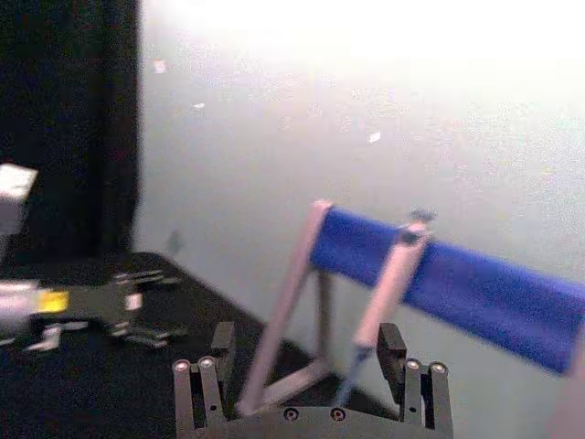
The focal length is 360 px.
- Let me know the depth of the point at (302, 89). No need to be exact. Don't use digits.
- Fifty-eight centimetres
- Give me the range from the camera to the point at (187, 28). No need to be exact. Don't use digits.
- Seventy-eight centimetres
- From the camera, how far is the point at (415, 223)? No need to be exact. Don't use digits.
- Thirty-four centimetres
- Tell me the distance from the viewpoint to the point at (439, 244). No need to be exact. Don't use digits.
- Thirty-four centimetres
- Which is further into the scene, the point at (560, 174) or the point at (453, 152)?
- The point at (453, 152)
